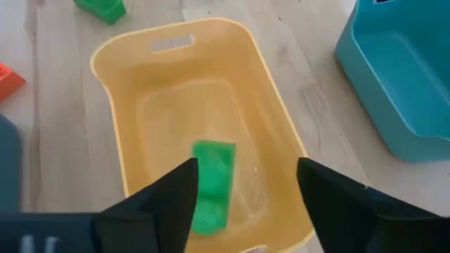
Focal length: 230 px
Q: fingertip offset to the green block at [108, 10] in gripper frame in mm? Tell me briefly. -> Shift 158 mm left, 94 mm up and 219 mm forward.
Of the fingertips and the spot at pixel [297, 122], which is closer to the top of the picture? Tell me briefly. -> The spot at pixel [297, 122] is nearer the top of the picture than the fingertips.
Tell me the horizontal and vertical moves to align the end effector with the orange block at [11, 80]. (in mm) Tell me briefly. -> Jog 245 mm left and 17 mm up.
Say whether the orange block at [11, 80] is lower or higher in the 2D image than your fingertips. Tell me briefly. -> In the 2D image, the orange block at [11, 80] appears higher than the fingertips.
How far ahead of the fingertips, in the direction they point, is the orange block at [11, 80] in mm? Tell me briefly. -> 152 mm in the pointing direction.
